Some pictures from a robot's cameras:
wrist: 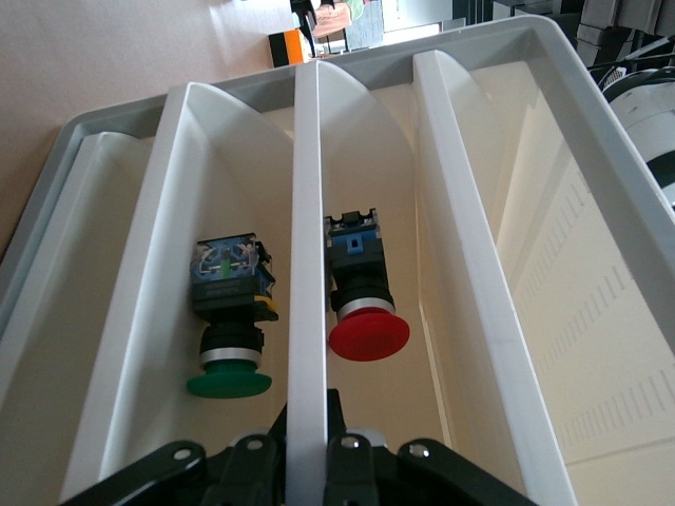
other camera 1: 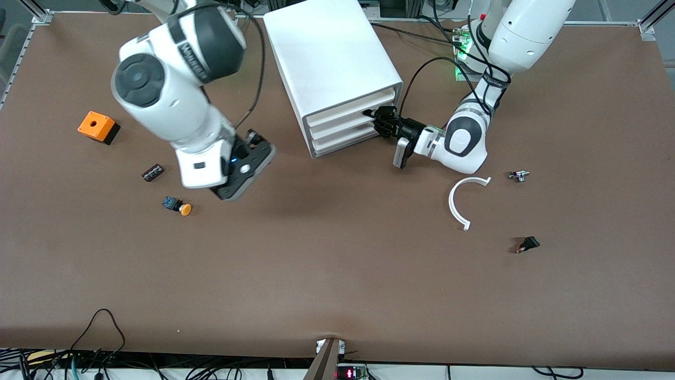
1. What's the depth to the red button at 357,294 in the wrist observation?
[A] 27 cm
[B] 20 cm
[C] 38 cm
[B] 20 cm
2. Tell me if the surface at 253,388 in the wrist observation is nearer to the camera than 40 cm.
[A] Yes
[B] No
[A] Yes
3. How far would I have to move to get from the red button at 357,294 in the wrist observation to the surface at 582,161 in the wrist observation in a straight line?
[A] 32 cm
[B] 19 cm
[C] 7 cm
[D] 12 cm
[D] 12 cm
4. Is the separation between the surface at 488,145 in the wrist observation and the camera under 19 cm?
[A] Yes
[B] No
[B] No
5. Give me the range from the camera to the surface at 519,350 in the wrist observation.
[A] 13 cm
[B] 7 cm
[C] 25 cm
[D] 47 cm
[A] 13 cm
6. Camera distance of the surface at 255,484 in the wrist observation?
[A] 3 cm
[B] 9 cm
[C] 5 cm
[B] 9 cm
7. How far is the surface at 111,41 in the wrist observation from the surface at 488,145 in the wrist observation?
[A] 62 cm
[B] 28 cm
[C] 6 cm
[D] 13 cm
[B] 28 cm
